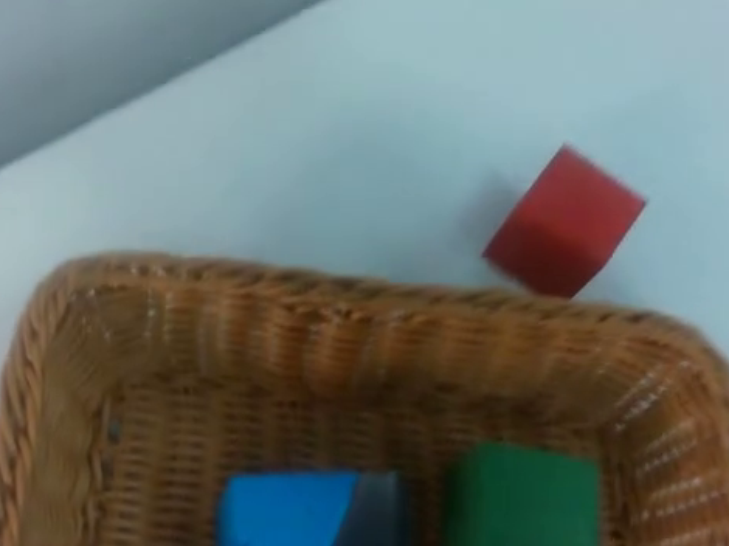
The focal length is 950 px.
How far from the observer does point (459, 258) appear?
1.577 ft

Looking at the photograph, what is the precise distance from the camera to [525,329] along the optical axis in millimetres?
401

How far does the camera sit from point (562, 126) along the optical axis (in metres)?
0.537

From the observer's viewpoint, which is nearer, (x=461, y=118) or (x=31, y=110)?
(x=31, y=110)

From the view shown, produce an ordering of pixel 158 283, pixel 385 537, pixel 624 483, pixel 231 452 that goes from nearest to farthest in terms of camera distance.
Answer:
pixel 385 537, pixel 158 283, pixel 231 452, pixel 624 483

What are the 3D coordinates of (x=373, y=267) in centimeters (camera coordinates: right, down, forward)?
(0.4, -0.3, 46.6)

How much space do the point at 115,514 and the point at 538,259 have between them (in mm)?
225

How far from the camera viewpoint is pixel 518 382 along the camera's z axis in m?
0.425

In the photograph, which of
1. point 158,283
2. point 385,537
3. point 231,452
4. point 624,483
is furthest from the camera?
point 624,483

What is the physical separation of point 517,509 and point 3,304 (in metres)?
0.233

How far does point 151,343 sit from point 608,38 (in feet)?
1.133

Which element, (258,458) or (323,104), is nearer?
(258,458)

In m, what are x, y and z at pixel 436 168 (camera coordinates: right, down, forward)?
(0.038, -0.055, 0.503)

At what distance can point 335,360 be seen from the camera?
0.404 metres

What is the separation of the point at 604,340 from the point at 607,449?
6.1 cm

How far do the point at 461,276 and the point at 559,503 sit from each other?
142mm

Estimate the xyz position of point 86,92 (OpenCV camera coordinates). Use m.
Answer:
(-0.144, -0.094, 0.493)

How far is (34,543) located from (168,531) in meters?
0.062

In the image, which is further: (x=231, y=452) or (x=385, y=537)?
(x=231, y=452)

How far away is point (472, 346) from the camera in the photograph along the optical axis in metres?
0.405

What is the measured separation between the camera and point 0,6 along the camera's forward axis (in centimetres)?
40.3

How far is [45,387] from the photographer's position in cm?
34.0

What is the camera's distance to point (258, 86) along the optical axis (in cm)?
49.8
